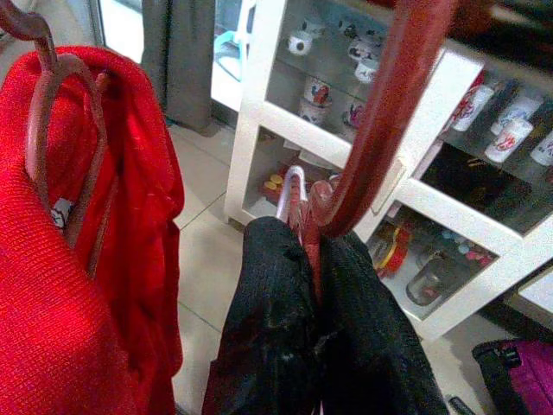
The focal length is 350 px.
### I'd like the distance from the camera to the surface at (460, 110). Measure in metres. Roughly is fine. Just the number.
0.65

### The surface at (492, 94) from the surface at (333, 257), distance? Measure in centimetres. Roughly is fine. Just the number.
69

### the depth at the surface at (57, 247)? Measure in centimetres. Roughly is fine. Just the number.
12

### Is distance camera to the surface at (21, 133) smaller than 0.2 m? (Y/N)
Y

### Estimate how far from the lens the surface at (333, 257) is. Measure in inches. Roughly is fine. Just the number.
3

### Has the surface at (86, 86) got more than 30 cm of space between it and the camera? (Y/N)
N

